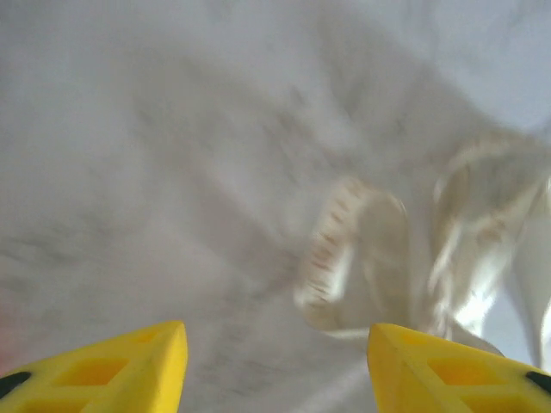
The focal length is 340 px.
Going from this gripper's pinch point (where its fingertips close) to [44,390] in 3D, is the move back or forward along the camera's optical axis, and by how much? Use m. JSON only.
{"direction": "back", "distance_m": 0.034}

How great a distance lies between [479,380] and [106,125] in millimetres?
216

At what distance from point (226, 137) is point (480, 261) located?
6.06 inches

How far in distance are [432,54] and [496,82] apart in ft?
0.112

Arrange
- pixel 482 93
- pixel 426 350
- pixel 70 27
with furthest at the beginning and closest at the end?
pixel 70 27 > pixel 482 93 > pixel 426 350

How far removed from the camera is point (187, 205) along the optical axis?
0.662 ft

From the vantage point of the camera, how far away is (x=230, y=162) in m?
0.194

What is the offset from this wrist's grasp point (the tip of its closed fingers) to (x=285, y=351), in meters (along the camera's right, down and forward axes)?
(0.005, 0.050, 0.110)

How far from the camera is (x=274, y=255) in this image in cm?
19.7

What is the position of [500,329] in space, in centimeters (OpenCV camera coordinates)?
(12.2, 6.5, 18.1)

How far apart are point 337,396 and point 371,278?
0.077m

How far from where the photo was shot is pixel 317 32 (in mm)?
178

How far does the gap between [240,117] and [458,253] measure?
0.140 meters

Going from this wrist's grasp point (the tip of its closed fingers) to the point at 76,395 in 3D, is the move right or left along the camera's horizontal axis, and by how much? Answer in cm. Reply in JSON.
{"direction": "left", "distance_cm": 3.5}

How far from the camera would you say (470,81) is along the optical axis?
0.554 feet

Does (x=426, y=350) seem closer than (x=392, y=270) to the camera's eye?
Yes

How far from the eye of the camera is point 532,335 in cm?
17.9

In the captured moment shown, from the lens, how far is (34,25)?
203 millimetres

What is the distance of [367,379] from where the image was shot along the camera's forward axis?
19.7 centimetres

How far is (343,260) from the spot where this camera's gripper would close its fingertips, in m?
0.105

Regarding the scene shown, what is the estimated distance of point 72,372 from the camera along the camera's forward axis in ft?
0.222

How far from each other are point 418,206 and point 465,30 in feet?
0.295

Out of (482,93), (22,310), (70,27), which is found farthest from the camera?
(22,310)

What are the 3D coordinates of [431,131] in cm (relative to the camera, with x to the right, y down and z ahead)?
(8.1, -4.1, 17.5)

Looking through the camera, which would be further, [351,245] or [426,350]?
[351,245]

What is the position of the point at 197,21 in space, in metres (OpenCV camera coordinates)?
(-0.043, -0.105, 0.187)
